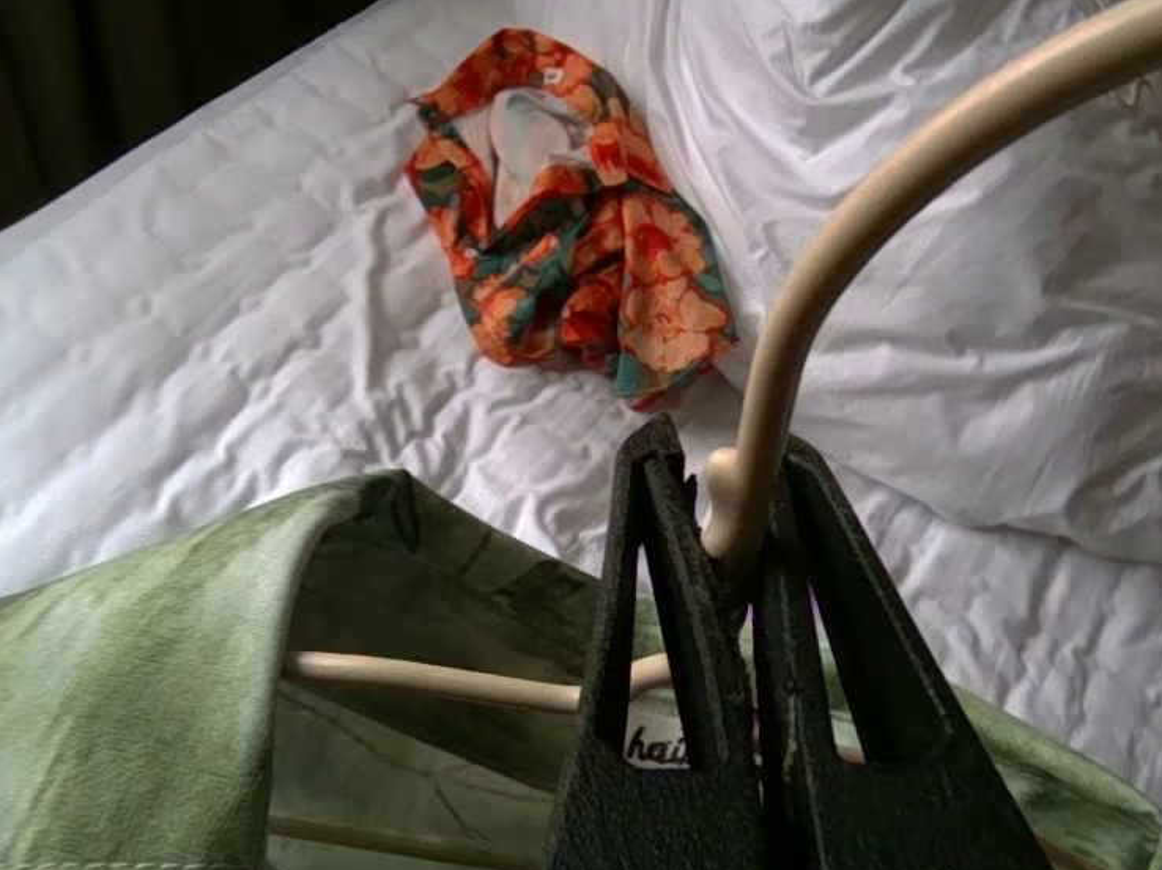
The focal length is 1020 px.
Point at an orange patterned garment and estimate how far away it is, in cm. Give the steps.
Position in the image: (589, 288)
Opposite edges: (457, 288), (660, 169)
Size in the image = sqrt((660 - 457)^2 + (288 - 169)^2) = 235 px
True size: about 22.2 cm
Distance = focal length * true size / size in the image = 1020 * 22.2 / 235 = 96.4 cm
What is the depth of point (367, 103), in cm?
105.6
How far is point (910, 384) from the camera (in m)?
0.896
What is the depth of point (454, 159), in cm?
100.7
